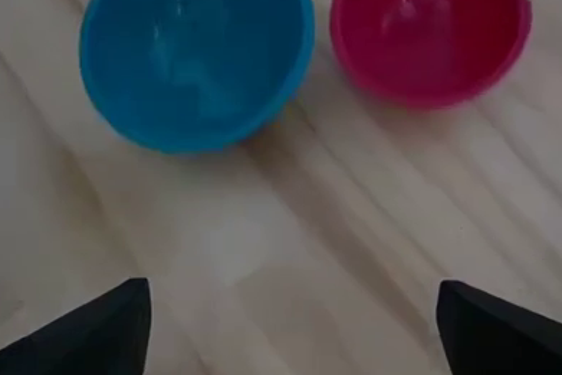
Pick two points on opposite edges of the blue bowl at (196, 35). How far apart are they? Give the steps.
True span ≈ 14.8 cm
Edges: (81, 53), (309, 53)
Apparent span = 309 - 81 = 228 px
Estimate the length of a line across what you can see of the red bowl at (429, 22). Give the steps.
True span ≈ 11.4 cm
Edges: (331, 31), (528, 31)
Apparent span = 528 - 331 = 197 px
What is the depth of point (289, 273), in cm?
32.3
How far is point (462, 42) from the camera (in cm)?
30.4
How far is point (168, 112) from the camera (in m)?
0.336
